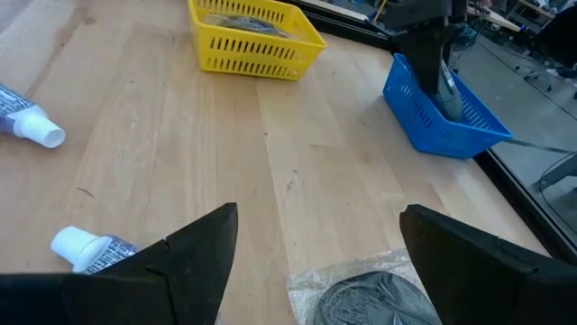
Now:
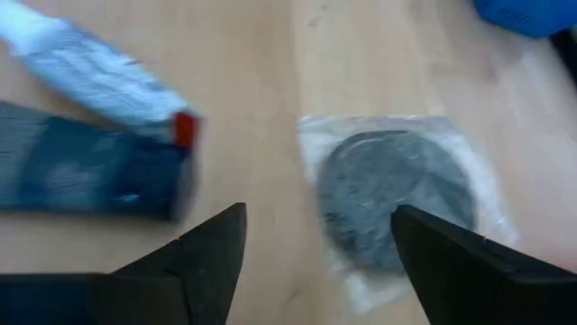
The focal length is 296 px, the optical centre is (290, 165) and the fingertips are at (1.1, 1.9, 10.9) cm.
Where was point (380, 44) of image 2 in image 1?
[342, 192]
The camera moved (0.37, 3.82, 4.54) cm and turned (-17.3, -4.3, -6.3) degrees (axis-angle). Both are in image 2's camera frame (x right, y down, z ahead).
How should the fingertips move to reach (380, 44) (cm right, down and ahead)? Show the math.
Same point in image 1: (342, 192)
Lens distortion: small
With the camera's turn undone = (342, 192) rotated by (17.3, 4.3, 6.3) degrees = (368, 109)
Parallax in y = 109 - 44 = 65 px
Pixels from centre = 109 - 165 = -56 px
Depth = (focal length * move down - pixels from centre * move ahead) / parallax = (296 * 3.82 - (-56) * 4.54) / 65 = (1130.72 - (-254.24)) / 65 = 1384.96 / 65 = 21.3 cm
Right of the camera = (x - centre x) * depth / focal length = (380 - 290) * 21.3 / 296 = 6.5 cm
Down from the camera = (y - centre y) * depth / focal length = (44 - 165) * 21.3 / 296 = -8.7 cm
Offset = (right, down, depth) - fingertips = (6.5, -8.7, 21.3) - (1.1, 1.9, 10.9) = (5.4, -10.6, 10.4) cm
Between the fingers? no
